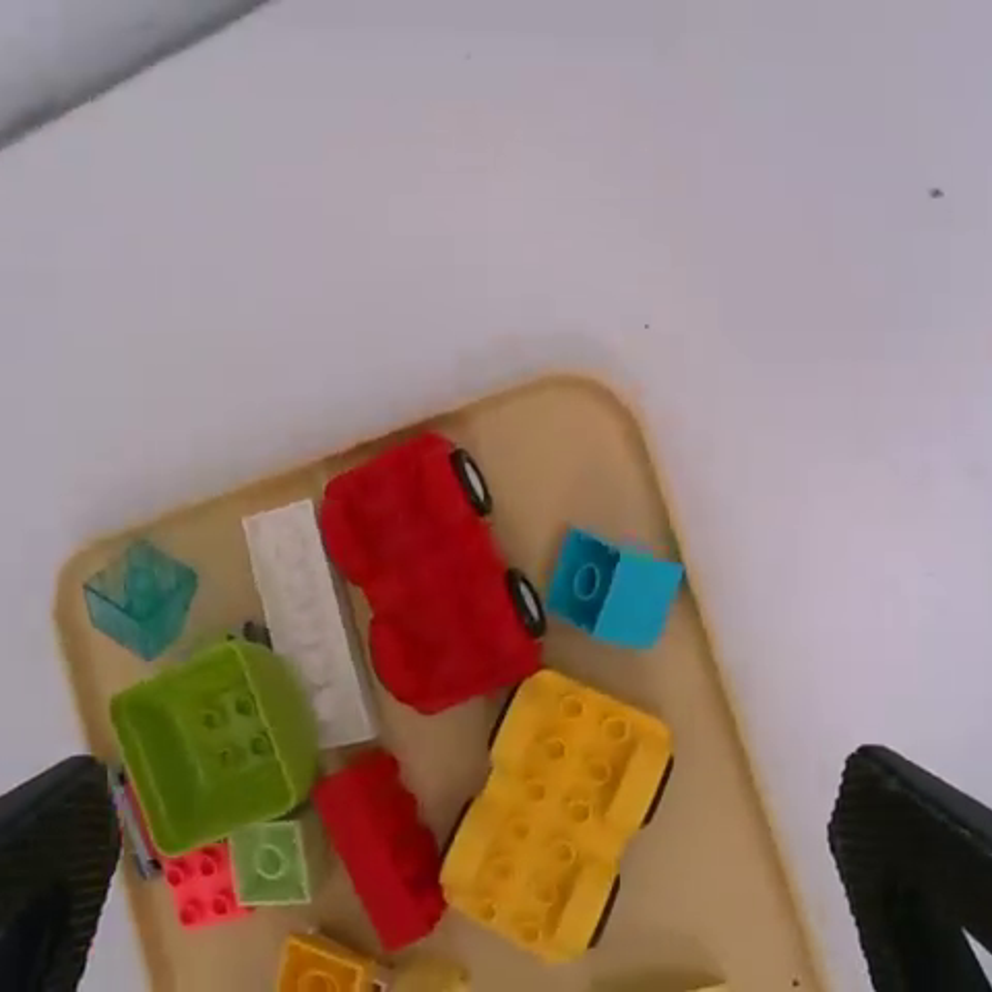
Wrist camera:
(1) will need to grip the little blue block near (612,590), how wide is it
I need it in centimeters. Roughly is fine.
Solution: Around 4 cm
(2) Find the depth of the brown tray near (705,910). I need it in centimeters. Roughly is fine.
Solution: Around 29 cm
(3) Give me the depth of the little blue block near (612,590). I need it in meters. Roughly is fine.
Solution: Around 0.27 m
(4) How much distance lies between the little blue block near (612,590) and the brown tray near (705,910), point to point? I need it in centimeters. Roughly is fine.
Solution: Around 13 cm
